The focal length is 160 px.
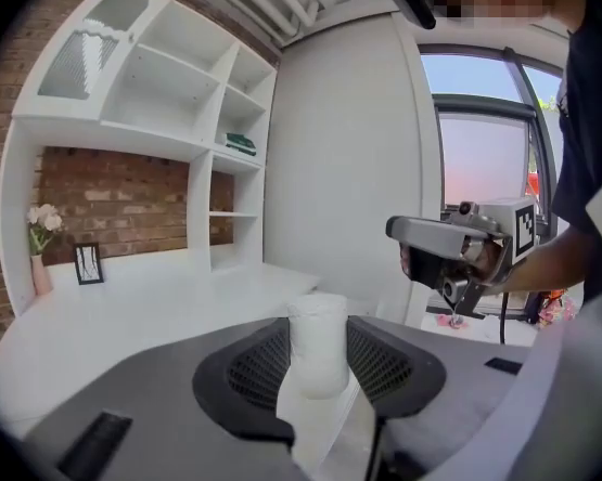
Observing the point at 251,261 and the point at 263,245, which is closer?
the point at 251,261

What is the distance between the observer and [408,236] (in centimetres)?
13.5

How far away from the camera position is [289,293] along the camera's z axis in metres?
0.50

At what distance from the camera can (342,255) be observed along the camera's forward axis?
3.080 feet

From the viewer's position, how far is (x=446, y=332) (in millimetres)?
573

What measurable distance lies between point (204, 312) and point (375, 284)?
79.9 cm

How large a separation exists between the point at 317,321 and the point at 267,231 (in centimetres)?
122.3

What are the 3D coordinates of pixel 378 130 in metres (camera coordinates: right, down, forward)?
(0.433, -0.635, 0.763)

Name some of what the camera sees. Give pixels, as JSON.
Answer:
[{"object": "white shelving", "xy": [165, 119]}]

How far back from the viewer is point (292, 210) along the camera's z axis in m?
1.13

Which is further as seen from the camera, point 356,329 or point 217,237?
point 217,237

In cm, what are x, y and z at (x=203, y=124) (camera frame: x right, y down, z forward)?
(-45.1, -51.4, 58.7)

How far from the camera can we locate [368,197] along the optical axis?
2.731 ft

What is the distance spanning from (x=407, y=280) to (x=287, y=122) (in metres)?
1.37

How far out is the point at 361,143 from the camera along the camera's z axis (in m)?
0.82

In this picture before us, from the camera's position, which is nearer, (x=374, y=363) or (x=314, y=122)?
(x=374, y=363)

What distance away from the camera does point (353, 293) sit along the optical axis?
91.2cm

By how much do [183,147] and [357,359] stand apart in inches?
32.17
